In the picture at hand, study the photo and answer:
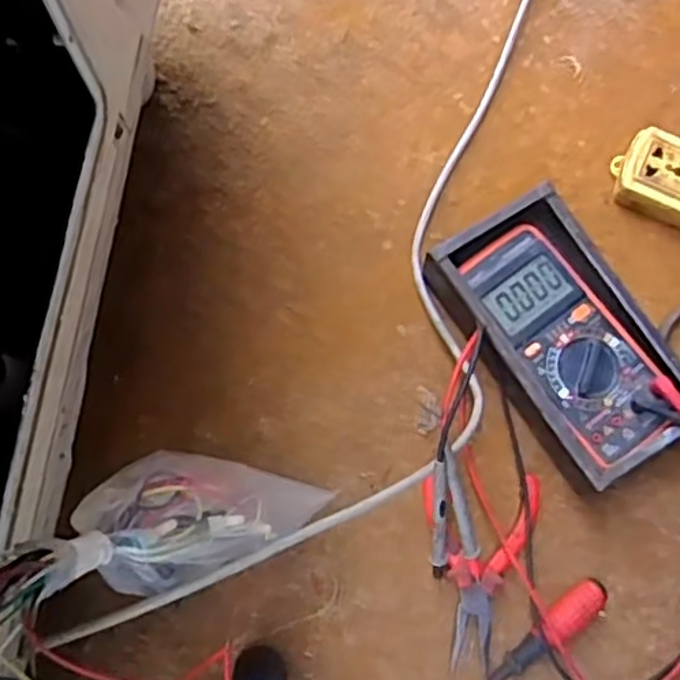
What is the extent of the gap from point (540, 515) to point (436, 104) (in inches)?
13.87

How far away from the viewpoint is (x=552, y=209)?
0.577 m

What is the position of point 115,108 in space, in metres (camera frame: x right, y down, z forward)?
(-0.138, -0.142, 0.480)

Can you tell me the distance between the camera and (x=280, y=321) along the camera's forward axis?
1.974ft

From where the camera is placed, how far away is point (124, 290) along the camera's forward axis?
1.975 ft

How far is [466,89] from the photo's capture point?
668mm

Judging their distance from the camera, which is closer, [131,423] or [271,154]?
[131,423]

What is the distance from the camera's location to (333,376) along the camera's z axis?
0.596 meters

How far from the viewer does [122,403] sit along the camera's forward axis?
0.577 meters

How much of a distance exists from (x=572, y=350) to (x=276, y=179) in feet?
0.899

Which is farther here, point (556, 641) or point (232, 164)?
point (232, 164)

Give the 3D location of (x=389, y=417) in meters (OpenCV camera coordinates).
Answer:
(0.038, 0.059, 0.585)

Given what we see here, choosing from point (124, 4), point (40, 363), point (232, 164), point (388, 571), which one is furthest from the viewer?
point (232, 164)

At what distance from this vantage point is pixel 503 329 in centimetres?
55.8

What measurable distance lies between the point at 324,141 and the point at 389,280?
0.447 ft

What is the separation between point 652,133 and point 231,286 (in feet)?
1.186

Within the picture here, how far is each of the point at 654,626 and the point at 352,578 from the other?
0.224m

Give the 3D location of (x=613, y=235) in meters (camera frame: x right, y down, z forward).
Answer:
(0.223, -0.085, 0.623)

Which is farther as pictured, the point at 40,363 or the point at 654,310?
the point at 654,310

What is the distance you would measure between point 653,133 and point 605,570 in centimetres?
34.8

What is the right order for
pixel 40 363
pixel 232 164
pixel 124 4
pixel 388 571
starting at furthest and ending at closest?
pixel 232 164 → pixel 388 571 → pixel 124 4 → pixel 40 363

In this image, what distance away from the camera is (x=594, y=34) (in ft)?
2.239

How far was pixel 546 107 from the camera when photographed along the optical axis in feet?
2.182
